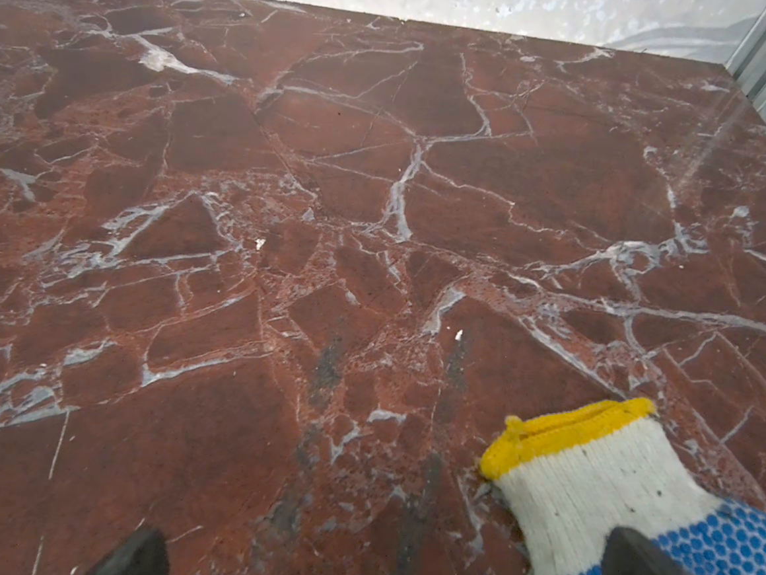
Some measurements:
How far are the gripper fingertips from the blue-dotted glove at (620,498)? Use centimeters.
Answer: Approximately 10.8 cm.
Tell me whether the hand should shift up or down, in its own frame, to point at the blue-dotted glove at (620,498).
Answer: Down.
